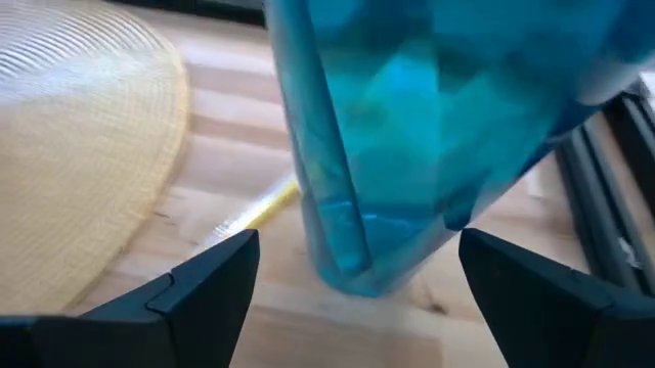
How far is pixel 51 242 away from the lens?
17.7cm

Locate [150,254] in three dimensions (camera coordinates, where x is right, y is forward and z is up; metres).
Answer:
(-0.098, 0.178, -0.037)

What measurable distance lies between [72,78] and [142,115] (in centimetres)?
7.4

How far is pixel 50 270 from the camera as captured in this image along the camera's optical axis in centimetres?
16.8

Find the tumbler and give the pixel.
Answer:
(410, 122)

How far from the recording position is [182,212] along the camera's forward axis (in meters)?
0.193

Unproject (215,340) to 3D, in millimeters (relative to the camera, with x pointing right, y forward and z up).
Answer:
(-27, 76, -36)

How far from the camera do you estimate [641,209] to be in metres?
0.201

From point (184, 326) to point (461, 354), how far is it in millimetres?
142

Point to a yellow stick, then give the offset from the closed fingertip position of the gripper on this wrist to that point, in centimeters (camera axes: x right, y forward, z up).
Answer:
(256, 209), offset (-5.6, 8.8, 0.4)

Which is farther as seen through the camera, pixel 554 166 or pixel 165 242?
pixel 554 166

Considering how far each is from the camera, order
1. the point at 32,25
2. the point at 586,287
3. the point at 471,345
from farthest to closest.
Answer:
the point at 32,25 > the point at 471,345 > the point at 586,287

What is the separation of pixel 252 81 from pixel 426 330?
215 millimetres

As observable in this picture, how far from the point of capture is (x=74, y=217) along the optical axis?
0.186 m

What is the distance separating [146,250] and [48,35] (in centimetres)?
24.2

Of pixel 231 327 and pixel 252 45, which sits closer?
pixel 231 327

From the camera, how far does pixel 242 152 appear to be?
222 mm

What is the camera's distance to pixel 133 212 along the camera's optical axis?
0.190m

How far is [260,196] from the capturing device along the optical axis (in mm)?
203
